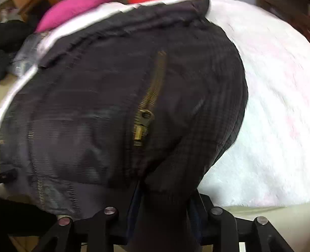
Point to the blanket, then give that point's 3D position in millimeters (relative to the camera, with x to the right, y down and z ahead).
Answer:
(284, 113), at (159, -20, 143)

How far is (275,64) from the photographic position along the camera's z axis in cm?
17.6

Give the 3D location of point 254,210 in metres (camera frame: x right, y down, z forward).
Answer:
(0.098, 0.082, 0.113)

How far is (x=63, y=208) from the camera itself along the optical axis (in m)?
0.140

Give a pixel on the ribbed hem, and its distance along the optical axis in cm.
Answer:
[165, 234], 9.5 cm

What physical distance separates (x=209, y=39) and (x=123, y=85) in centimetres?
15.7

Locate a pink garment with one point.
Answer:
(77, 10)

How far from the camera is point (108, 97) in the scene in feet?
0.558

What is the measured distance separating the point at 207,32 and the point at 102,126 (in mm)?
238

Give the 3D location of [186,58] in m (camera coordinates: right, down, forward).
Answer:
(0.041, -0.090, 0.189)

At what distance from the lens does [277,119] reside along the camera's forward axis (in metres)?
0.142

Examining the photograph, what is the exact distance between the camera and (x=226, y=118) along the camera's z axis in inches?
4.92

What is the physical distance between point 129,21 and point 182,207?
343mm

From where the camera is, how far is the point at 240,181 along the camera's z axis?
0.129 meters

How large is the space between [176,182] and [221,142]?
0.157ft

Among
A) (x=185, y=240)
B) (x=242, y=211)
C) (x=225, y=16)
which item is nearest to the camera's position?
(x=185, y=240)

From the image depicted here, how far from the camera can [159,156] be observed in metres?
0.125

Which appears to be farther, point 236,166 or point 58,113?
point 58,113

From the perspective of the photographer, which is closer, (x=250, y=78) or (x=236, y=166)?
(x=236, y=166)

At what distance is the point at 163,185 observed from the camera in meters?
0.103
